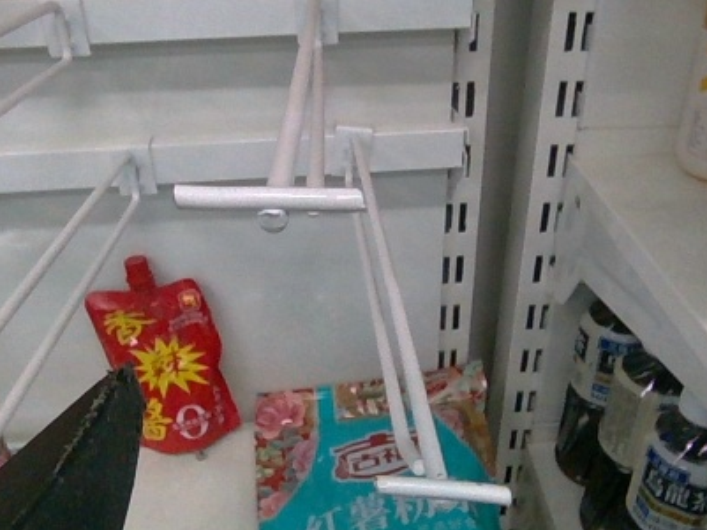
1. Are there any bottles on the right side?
Yes, a few dark ones.
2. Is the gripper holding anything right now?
Nothing that can be seen.
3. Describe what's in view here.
A white store display with mostly empty metal hooks sticking out from the back panel. Below them are a red spouted pouch with yellow Chinese characters and a teal package with a floral pattern. Dark bottles with labels stand on a shelf to the right, and a dark gripper tip pokes in at the lower left.
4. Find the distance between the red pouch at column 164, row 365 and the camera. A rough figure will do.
0.58 m.
